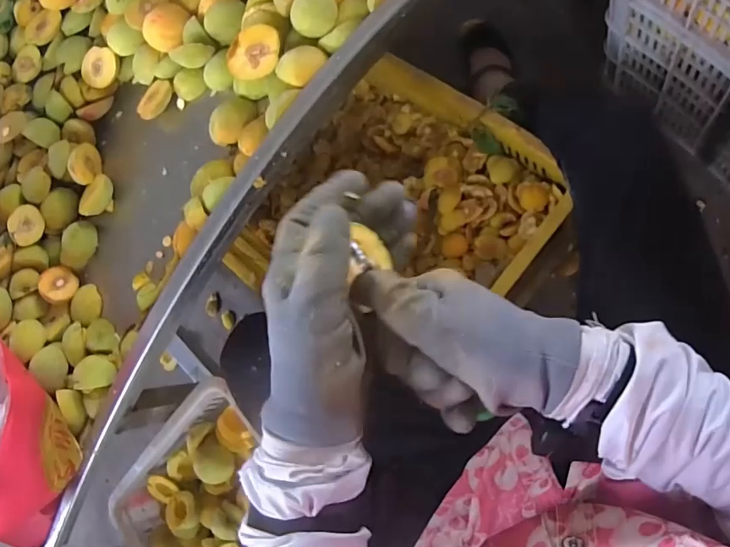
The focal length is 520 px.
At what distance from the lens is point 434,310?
0.918 feet

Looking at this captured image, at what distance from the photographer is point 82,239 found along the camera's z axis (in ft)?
1.94

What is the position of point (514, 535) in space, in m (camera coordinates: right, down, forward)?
(0.100, 0.175, 0.309)

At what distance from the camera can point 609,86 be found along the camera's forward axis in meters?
0.78

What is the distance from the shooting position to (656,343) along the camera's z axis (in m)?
0.25

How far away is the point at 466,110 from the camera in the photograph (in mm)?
601

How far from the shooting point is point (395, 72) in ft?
2.27

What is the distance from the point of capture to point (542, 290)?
78.2 cm

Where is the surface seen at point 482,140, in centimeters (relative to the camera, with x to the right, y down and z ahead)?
(13.9, -16.7, 61.7)

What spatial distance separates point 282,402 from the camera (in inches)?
11.43

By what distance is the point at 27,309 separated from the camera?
0.58 meters
